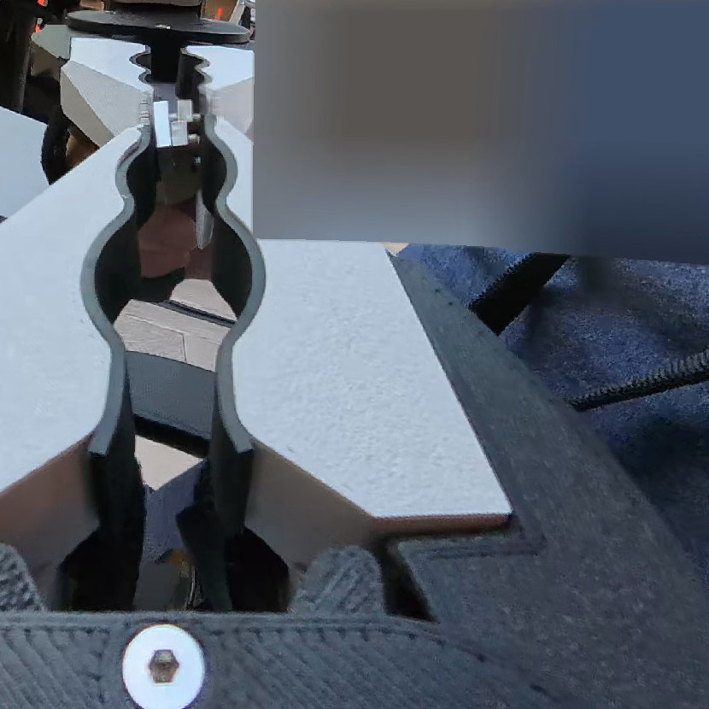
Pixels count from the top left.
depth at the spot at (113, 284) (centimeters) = 9.5
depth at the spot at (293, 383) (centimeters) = 8.1
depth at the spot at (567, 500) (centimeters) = 7.7
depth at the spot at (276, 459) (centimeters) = 7.3
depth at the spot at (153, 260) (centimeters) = 25.6
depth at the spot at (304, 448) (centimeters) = 7.5
